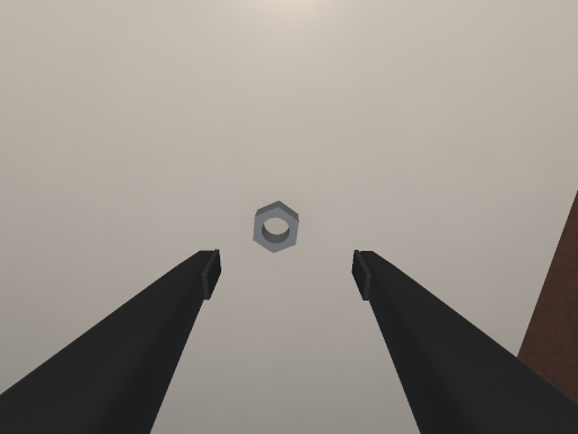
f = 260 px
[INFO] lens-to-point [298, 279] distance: 26.8 centimetres
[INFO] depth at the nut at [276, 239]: 24.1 centimetres
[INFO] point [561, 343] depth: 115.4 centimetres
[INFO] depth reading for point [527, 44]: 19.7 centimetres
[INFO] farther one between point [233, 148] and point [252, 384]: point [252, 384]
